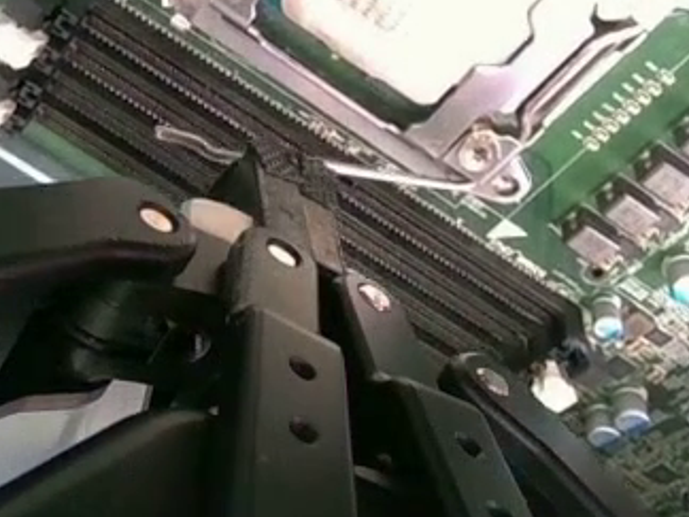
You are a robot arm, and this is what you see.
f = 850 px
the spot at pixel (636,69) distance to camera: 18 cm.
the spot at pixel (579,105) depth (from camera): 18 cm.
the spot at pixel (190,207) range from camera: 13 cm.
